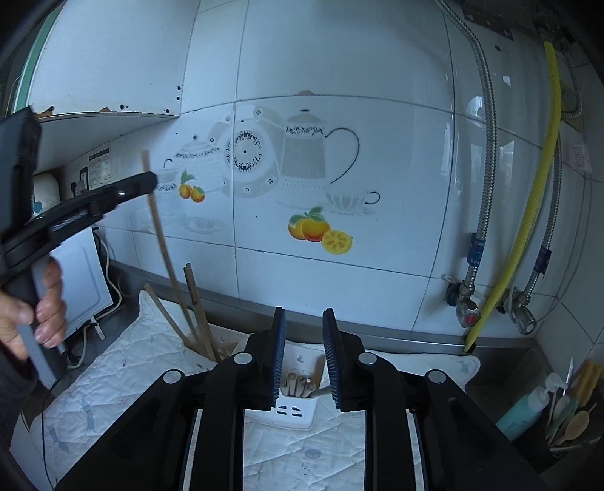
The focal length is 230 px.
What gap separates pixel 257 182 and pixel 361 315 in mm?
279

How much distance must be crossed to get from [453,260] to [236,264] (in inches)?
14.55

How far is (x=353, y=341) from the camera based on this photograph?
0.10 meters

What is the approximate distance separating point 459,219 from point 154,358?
0.62 metres

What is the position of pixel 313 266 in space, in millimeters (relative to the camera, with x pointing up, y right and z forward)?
(-15, 20, 372)

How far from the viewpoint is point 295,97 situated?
10.94 inches

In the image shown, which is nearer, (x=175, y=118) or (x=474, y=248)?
(x=474, y=248)

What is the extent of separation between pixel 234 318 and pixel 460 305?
39.6 centimetres

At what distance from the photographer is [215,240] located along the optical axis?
0.41 m

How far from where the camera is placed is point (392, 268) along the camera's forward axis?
0.34 metres

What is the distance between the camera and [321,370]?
279 mm

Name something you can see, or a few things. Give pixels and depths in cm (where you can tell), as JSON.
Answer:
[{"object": "white holder", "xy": [296, 410], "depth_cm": 27.1}, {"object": "white quilted mat", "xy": [125, 374], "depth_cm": 32.8}, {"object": "yellow hose", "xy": [529, 212]}, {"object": "white appliance", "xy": [81, 280]}]

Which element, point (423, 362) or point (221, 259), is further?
point (221, 259)

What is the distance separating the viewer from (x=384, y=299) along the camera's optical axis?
0.36 meters

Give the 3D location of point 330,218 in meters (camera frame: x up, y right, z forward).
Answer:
(0.056, 0.042, 0.335)

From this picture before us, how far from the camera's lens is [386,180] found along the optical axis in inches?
11.49

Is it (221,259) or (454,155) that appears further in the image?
(221,259)

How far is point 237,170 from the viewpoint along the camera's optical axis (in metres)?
0.34
